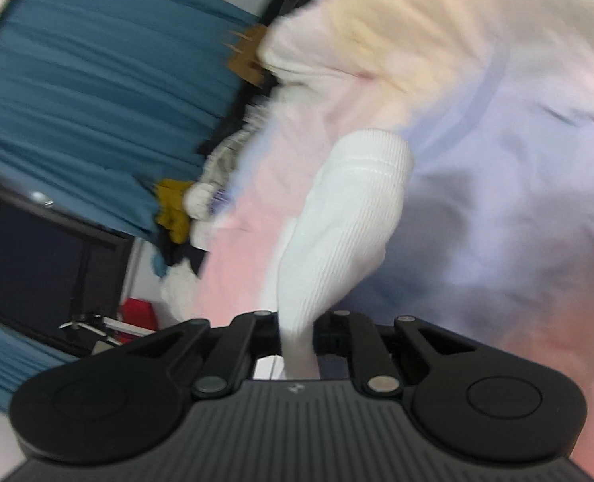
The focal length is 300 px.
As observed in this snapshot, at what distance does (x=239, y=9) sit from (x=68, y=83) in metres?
1.156

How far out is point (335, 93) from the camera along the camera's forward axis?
383mm

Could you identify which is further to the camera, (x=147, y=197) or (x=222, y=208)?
(x=147, y=197)

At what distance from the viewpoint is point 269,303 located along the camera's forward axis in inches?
14.56

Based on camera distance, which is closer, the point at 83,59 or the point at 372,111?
the point at 372,111

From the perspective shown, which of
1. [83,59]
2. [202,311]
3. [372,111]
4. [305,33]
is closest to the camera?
[372,111]

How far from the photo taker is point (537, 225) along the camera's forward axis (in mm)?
136

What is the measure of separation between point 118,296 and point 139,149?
939mm

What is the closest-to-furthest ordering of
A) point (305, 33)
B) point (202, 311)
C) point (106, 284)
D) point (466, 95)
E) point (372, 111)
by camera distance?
point (466, 95)
point (372, 111)
point (305, 33)
point (202, 311)
point (106, 284)

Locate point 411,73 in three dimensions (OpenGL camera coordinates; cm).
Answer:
(12.2, 17.8, -26.4)

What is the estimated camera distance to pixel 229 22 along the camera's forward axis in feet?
4.852

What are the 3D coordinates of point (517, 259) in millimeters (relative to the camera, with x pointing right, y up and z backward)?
(134, -13, -144)

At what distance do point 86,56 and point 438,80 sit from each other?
6.028 feet

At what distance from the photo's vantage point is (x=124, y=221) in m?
1.321

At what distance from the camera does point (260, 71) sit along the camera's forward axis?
1.383m

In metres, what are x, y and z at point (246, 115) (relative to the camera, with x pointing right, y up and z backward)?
(-0.275, 0.679, -1.498)

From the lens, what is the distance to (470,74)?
0.197 m

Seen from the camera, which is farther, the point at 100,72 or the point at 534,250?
the point at 100,72

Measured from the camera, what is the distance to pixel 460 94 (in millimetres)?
212

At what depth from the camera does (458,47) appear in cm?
19.5

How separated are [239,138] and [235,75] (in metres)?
0.714

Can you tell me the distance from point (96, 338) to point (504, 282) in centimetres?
213.7
